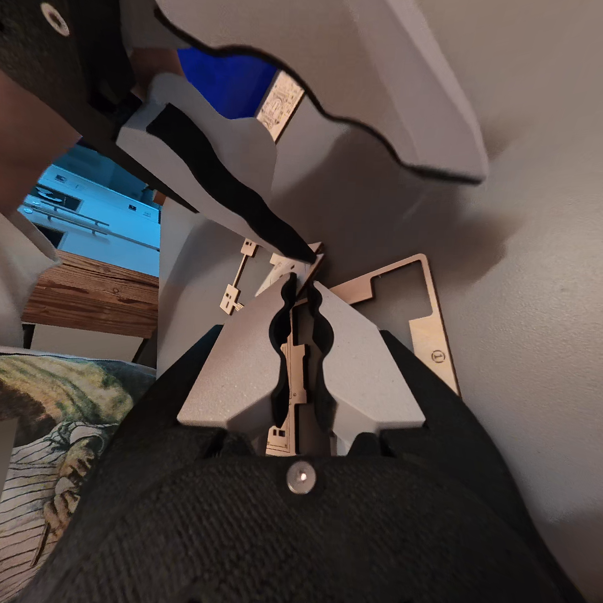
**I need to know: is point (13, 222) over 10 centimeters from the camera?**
yes

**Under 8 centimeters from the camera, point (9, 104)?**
no

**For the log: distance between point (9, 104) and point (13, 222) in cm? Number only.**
13.4

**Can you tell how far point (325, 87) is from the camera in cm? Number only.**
6.0

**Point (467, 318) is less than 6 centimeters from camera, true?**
no

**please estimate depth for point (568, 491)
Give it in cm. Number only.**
6.9

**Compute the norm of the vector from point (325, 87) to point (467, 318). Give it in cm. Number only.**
9.0

